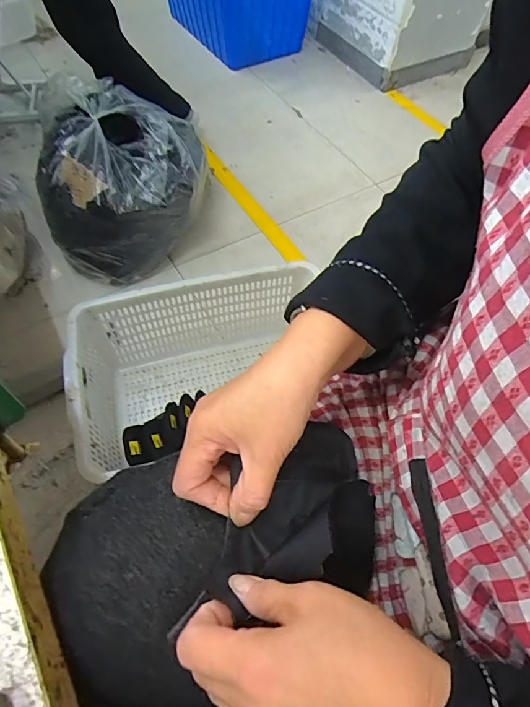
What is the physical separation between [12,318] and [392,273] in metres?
1.17

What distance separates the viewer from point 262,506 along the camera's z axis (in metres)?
0.28

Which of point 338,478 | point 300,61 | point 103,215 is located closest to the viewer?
point 338,478

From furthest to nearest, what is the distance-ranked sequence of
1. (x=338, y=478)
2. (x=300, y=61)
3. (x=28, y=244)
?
(x=300, y=61)
(x=28, y=244)
(x=338, y=478)

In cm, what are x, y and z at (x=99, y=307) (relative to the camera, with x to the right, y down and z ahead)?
(-36.5, -10.2, 95.6)

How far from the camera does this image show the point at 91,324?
39.85 inches

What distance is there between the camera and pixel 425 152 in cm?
34.8

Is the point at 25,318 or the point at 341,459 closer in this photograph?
the point at 341,459

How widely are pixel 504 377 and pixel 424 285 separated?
147 mm

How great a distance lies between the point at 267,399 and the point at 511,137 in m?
0.18

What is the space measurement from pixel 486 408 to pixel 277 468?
0.14 m

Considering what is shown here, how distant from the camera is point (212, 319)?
112.0cm

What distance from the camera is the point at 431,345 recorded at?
34.7 cm

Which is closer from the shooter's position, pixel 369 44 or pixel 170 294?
pixel 170 294

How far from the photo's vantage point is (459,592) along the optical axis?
22.1cm

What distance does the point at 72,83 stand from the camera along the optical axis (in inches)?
45.66

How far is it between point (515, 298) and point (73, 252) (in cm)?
123.9

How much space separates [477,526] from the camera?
223 mm

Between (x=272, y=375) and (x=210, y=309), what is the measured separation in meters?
0.84

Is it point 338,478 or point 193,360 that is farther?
point 193,360

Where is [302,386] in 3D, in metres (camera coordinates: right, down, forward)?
(0.024, 0.021, 0.274)

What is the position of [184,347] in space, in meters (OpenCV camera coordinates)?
(-0.217, -0.016, 1.171)

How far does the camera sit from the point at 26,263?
1301mm
